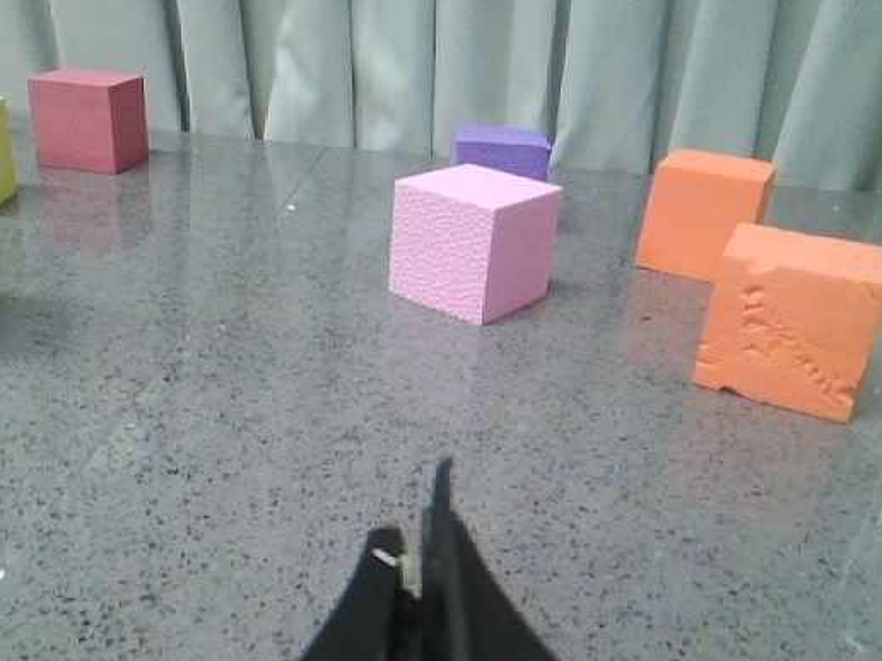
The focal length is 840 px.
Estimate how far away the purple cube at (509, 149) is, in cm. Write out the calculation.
True span ≈ 6.0 cm
Endpoints: (455, 140), (549, 157)
Span in the image = √((549 - 455)² + (157 - 140)²) = 96 px
Distance from the camera = focal length × true span / span in the image = 840 × 6.0 / 96 = 52.5 cm
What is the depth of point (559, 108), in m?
0.73
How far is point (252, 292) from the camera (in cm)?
42.9
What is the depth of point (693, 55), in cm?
69.1
